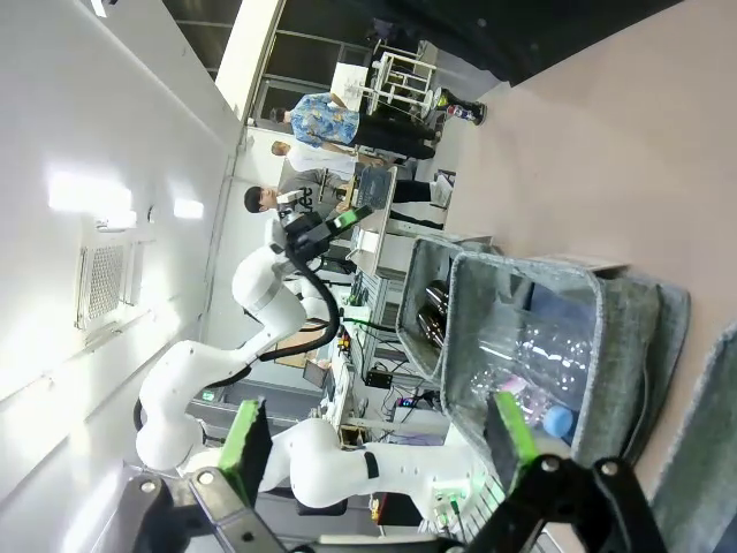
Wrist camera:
- Would you say the spot at pixel [108, 173] or the spot at pixel [141, 260] is farther from the camera?
= spot at pixel [141, 260]
- Which is closer to the camera if you compare the spot at pixel [531, 295] and the spot at pixel [122, 371]?
= spot at pixel [531, 295]
- Guess how far the spot at pixel [317, 16] is from the lens. I need it in feet. Just the number.
= 15.1
- the spot at pixel [114, 326] vs the spot at pixel [471, 171], which is further away
= spot at pixel [114, 326]
- Now find how far the spot at pixel [108, 173] is from the spot at pixel [141, 260]. I need it in feet. Just the number.
= 3.1
- how far between the spot at pixel [531, 295] and the spot at pixel [317, 16]
I need it in feet. Just the number.
= 17.9
- How much is the distance from the spot at pixel [122, 371] to the spot at pixel [114, 326]? I need it in feet. Just the number.
= 1.5
